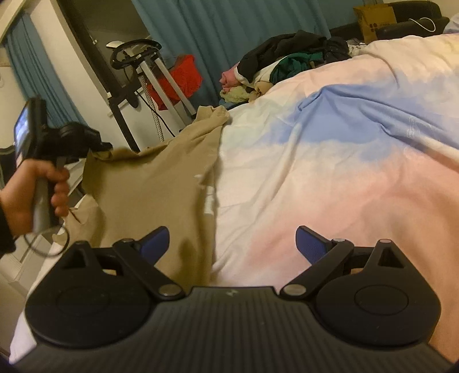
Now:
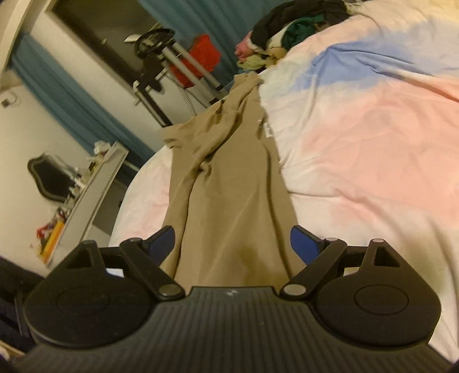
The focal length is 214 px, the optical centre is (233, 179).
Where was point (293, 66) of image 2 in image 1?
[272, 106]
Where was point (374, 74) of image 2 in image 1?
[385, 137]
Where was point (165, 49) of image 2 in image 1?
[143, 63]
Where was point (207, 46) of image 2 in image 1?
[190, 67]
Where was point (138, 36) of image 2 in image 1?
[120, 43]
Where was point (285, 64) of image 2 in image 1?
[264, 103]
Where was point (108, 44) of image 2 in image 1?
[97, 46]
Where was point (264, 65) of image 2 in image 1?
[247, 99]
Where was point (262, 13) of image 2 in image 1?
[257, 43]
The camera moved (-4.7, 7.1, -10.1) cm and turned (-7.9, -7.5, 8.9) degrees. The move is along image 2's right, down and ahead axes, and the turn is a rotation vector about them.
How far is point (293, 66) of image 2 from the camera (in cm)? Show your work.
In image 1: (272, 106)
Lens distortion: too large to triangulate
Estimated depth ≈ 43.0 cm
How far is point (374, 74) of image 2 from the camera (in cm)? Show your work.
In image 1: (385, 137)
Lens distortion: too large to triangulate
Estimated depth ≈ 25.6 cm
